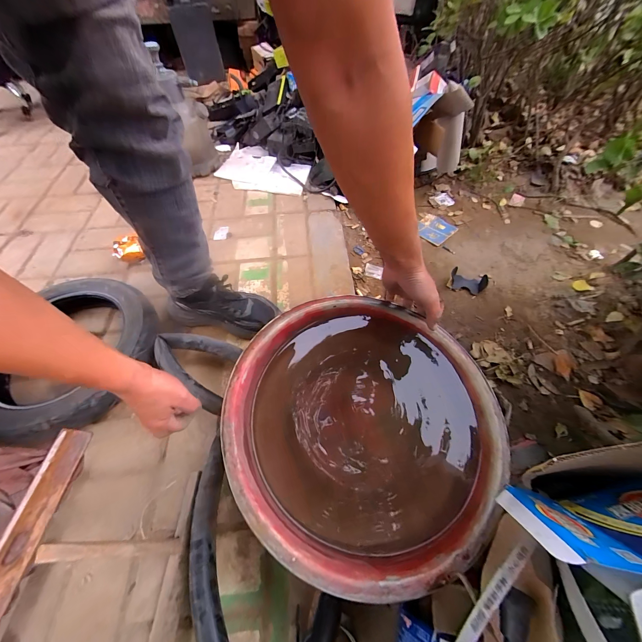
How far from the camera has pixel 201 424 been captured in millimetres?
527

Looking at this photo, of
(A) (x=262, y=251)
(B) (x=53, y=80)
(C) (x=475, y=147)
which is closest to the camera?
(B) (x=53, y=80)

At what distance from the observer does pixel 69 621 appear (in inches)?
14.86

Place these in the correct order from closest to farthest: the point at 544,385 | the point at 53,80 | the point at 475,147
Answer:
the point at 53,80
the point at 544,385
the point at 475,147

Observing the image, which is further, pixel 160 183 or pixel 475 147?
pixel 475 147

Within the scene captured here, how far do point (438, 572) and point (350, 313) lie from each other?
0.38m

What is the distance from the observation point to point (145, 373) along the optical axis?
0.35 meters

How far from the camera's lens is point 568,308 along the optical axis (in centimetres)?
65.2

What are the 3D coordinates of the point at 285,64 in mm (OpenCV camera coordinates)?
(-156, -1107, 1184)

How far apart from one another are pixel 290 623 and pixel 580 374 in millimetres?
666

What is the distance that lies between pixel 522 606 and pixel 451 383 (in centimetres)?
26.4

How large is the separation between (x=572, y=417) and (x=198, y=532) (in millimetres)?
654

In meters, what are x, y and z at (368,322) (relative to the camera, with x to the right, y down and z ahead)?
(0.091, 0.003, 0.524)

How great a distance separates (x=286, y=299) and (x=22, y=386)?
1.896 feet

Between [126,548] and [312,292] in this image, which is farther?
[312,292]

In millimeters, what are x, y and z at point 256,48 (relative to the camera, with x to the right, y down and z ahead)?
(-323, -1356, 1362)

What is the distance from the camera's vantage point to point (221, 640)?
0.33 m

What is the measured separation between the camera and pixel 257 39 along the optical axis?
1390 mm

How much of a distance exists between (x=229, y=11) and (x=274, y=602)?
2.16 meters

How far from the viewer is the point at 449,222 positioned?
881 mm

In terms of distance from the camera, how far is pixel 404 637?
0.34m

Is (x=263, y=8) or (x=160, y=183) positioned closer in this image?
(x=160, y=183)

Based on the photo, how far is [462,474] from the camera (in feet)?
1.35
